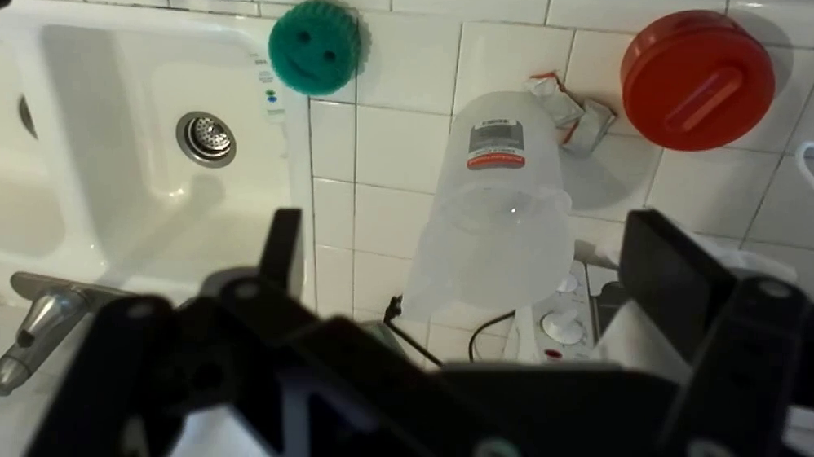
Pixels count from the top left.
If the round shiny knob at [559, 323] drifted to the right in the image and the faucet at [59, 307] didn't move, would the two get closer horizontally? No
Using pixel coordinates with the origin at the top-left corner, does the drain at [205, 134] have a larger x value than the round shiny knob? No
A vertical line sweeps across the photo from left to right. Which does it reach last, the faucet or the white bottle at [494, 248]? The white bottle
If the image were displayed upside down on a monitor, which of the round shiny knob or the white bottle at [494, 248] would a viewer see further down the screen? The white bottle
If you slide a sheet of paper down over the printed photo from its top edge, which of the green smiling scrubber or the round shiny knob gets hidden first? The green smiling scrubber
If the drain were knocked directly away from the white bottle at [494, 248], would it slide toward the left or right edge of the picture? Left
